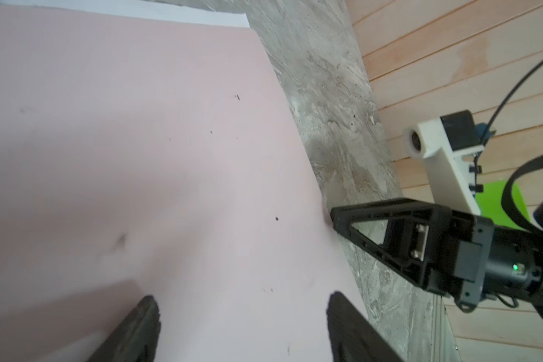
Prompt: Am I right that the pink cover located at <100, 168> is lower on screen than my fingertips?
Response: no

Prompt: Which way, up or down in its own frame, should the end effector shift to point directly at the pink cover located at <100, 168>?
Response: up

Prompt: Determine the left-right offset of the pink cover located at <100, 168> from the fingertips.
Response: 6.1 cm left

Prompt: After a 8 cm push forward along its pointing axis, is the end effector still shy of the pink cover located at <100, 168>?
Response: no

